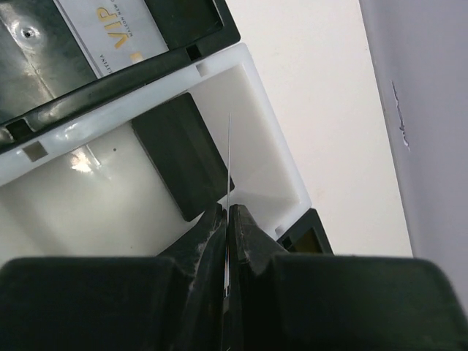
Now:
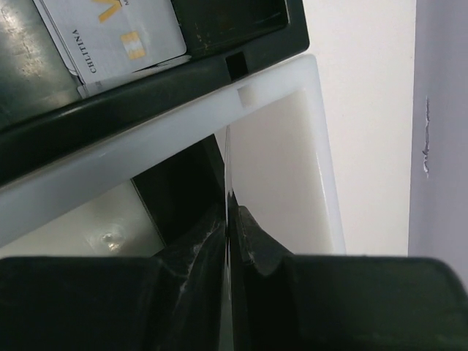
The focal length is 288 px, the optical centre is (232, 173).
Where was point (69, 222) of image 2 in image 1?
[106, 182]
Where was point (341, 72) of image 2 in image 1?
[302, 65]
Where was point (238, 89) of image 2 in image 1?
[196, 65]
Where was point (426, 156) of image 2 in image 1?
[403, 131]
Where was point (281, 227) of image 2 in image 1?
[256, 174]
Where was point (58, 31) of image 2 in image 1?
[91, 57]
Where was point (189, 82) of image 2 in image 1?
[166, 63]
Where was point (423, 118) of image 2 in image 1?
[392, 98]
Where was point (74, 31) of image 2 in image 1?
[101, 56]
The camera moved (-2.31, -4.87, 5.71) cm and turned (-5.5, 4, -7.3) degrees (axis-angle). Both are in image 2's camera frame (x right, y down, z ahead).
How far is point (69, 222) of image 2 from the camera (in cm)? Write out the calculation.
In image 1: (106, 182)
Lens distortion: small
Without the rotation = (106, 182) rotated by (5.5, -4, 7.3) degrees = (82, 136)
Disparity in y = 136 - 222 = -86 px
Pixels from centre = 136 - 173 = -37 px
Depth = (focal length * move down - pixels from centre * move ahead) / disparity = (288 * (-4.87) - (-37) * 5.71) / (-86) = (-1402.56 - (-211.27)) / (-86) = -1191.29 / (-86) = 13.9 cm
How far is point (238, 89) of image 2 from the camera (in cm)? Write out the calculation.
In image 1: (196, 65)
Lens distortion: small
Without the rotation = (196, 65) rotated by (5.5, -4, 7.3) degrees = (190, 26)
Disparity in y = 26 - 89 = -63 px
Pixels from centre = 26 - 173 = -147 px
Depth = (focal length * move down - pixels from centre * move ahead) / disparity = (288 * (-4.87) - (-147) * 5.71) / (-63) = (-1402.56 - (-839.37)) / (-63) = -563.19 / (-63) = 8.9 cm
